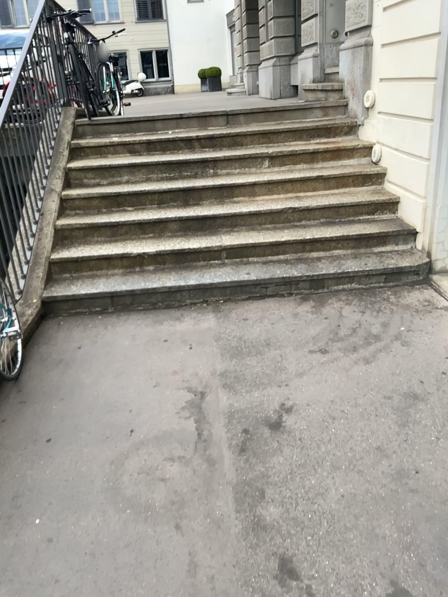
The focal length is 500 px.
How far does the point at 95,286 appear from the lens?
3729mm

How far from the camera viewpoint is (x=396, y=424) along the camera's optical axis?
2.26 meters

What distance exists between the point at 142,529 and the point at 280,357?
1.33 metres

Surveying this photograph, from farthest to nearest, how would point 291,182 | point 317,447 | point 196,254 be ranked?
1. point 291,182
2. point 196,254
3. point 317,447

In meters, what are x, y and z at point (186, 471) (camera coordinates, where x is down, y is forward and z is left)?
(0.74, 2.07, 0.15)

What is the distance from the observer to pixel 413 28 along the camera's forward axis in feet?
11.9

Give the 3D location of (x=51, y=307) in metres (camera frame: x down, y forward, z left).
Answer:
(0.12, 3.68, 1.27)

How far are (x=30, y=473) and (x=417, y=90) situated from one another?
11.5ft

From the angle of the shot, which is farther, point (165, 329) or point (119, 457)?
point (165, 329)

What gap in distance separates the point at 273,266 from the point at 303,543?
7.59 ft

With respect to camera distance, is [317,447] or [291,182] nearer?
[317,447]

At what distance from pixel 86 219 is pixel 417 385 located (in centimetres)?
284

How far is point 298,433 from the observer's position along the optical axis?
224 cm

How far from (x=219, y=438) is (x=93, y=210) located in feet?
8.61

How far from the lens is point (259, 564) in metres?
1.65

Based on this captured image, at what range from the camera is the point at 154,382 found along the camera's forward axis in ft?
8.90

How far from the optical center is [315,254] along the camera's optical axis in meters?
3.83

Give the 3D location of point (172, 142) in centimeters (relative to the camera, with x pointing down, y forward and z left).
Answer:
(-146, 487, 49)

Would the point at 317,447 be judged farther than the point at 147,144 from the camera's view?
No

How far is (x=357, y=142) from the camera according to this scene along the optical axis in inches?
182

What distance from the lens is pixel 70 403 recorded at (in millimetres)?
2574

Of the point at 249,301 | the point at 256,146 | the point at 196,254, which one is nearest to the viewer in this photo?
the point at 249,301

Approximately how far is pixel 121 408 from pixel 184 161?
9.27 feet
